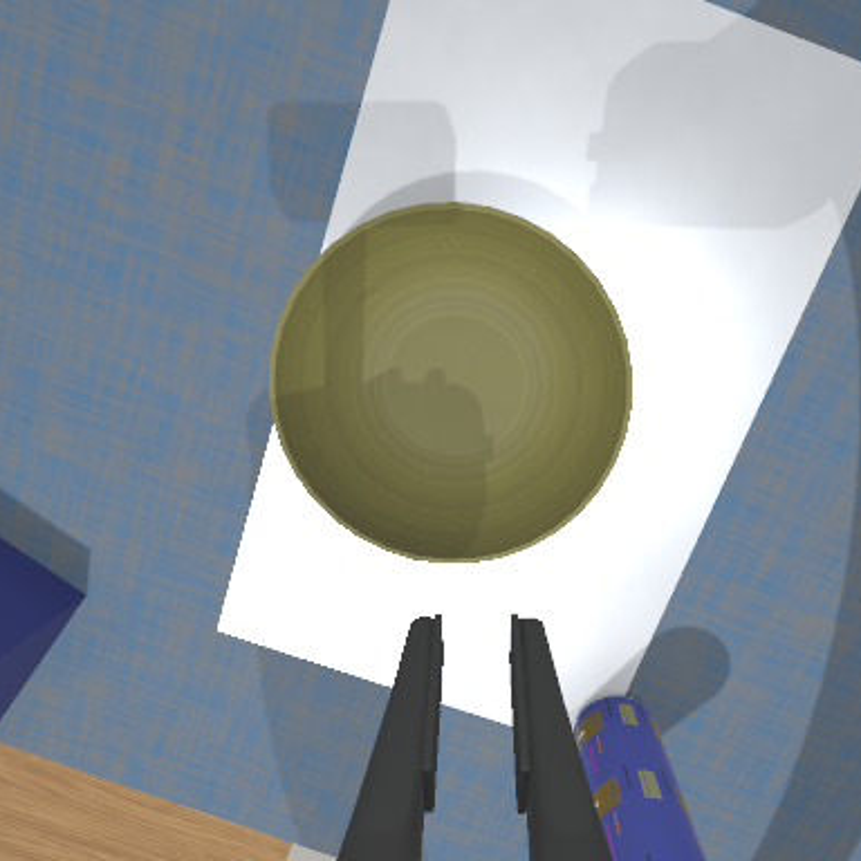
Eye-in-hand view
Measured against the claw, the can located at (635, 783) lies right.
Relative to where the gripper currently aims, pixel (137, 171) lies 18 cm left and 5 cm up.
The bowl located at (451, 382) sits 22 cm from the gripper's fingertips.
Straight-line range from the fingertips to pixel (447, 263): 23 cm.
Aligning the fingers with the can located at (635, 783), as seen in the wrist camera, takes a vertical move of 22 cm down.
